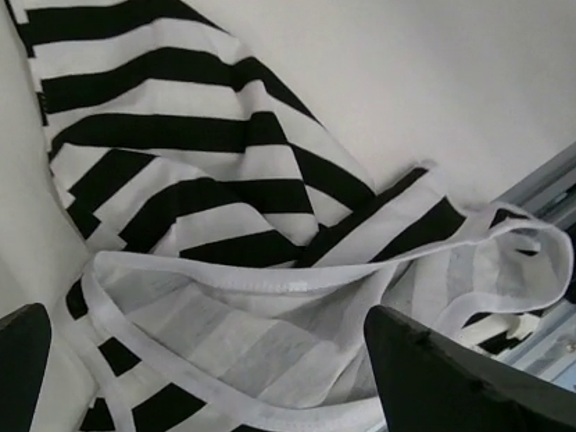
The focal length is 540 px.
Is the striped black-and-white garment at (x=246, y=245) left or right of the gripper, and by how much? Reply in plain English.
Lining my fingers up with the striped black-and-white garment at (x=246, y=245) takes a sideways move of 0.016 m to the right.
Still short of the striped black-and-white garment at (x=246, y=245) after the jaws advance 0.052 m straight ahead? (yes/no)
yes
